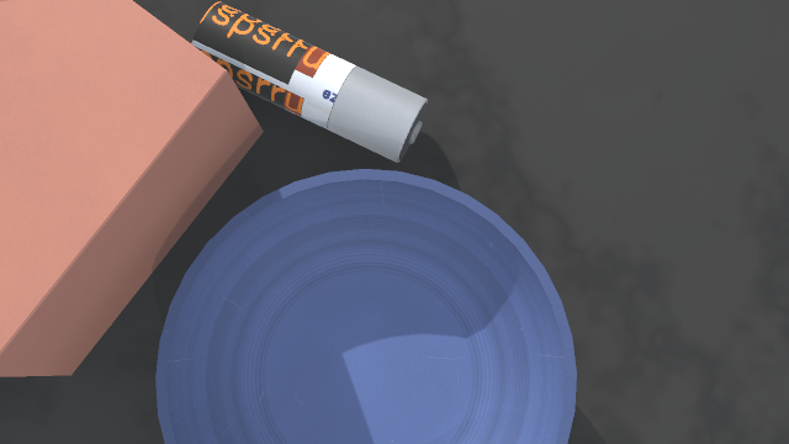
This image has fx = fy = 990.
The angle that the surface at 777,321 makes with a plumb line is 90 degrees.
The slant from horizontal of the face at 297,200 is 59 degrees.
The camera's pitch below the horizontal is 82 degrees.
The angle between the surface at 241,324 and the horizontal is 37 degrees.
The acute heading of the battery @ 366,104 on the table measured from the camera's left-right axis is 26 degrees.
